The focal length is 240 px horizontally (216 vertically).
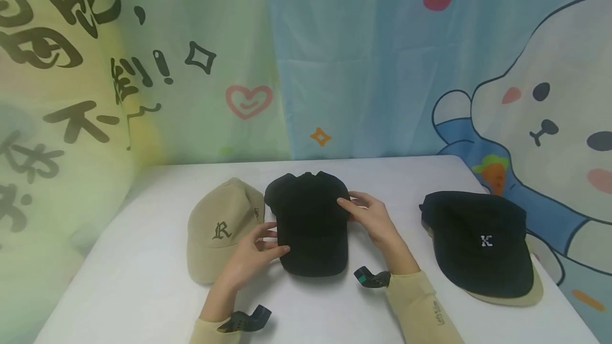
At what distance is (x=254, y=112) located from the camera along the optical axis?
0.640m

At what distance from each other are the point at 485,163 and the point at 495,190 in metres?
0.087

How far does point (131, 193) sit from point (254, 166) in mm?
351

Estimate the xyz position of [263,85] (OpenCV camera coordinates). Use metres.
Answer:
(-0.083, -0.237, 0.578)

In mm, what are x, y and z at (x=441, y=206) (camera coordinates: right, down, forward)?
(332, 86, 545)

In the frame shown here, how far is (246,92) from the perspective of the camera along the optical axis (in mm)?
578

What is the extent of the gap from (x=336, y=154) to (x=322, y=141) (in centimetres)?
7.2

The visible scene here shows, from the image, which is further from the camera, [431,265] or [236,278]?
[431,265]

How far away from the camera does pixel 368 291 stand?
45.7 centimetres

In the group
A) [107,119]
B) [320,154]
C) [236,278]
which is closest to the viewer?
[236,278]

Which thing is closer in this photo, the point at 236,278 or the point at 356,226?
the point at 236,278

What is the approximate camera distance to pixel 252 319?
1.239 ft

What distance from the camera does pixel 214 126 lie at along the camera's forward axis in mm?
670

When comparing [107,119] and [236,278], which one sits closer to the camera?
[236,278]

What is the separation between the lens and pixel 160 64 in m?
0.520

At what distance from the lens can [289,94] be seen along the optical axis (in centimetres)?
57.2

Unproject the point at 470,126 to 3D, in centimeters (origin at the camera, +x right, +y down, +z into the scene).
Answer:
(45.1, -13.3, 61.8)

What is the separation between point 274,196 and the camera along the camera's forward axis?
1.698 feet

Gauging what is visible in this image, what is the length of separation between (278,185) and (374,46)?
38.0cm

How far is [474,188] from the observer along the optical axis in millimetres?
623

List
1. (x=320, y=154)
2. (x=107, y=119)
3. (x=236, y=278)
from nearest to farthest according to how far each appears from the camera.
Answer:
(x=236, y=278) < (x=107, y=119) < (x=320, y=154)

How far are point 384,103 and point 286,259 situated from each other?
0.473 m

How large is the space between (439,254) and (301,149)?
452 millimetres
